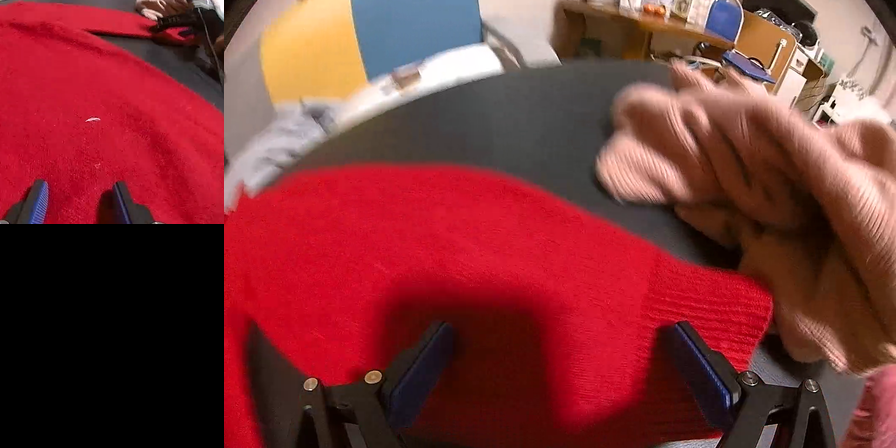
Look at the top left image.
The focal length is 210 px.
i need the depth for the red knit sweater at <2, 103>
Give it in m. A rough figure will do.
~0.14 metres.
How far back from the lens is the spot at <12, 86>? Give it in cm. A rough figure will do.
~16 centimetres.
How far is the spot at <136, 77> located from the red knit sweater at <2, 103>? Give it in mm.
~131 millimetres.
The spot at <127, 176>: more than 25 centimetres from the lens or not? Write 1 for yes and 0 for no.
0
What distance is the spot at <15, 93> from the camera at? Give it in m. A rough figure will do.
~0.15 metres.
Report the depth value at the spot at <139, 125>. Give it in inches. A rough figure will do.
~6 inches.
